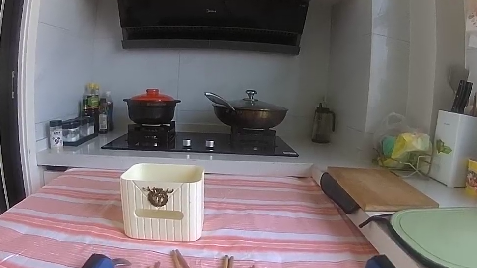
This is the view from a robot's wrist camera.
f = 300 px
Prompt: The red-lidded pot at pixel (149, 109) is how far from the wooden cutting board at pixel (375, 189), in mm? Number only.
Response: 901

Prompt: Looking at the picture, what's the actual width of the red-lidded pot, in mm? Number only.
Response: 202

